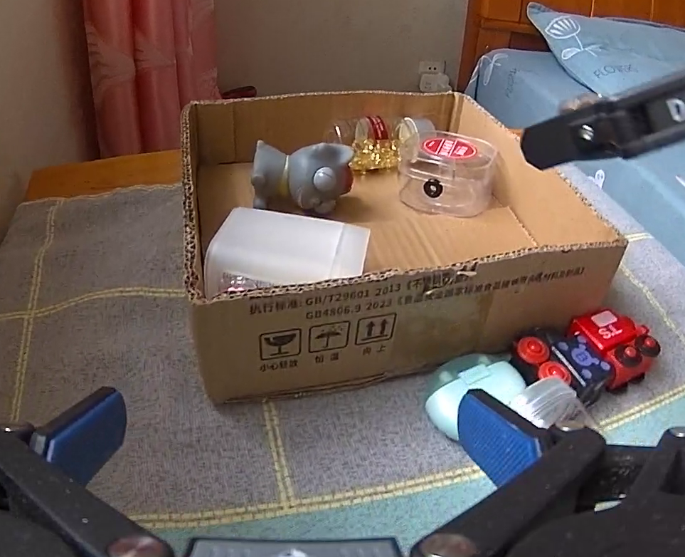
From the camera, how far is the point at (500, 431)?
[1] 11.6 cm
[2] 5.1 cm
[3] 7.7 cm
[1] 11.6 cm
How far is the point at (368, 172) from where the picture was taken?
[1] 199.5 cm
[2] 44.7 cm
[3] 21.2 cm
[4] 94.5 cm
[2] 44.7 cm
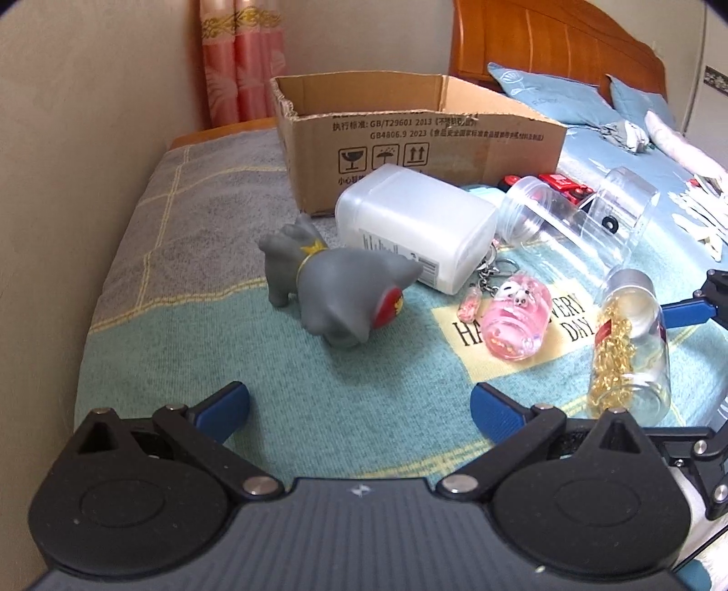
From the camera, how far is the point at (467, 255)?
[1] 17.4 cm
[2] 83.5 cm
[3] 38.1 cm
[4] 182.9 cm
[1] 17.4 cm
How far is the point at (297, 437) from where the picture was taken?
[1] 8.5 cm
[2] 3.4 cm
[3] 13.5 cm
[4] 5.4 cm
[3] 13.5 cm
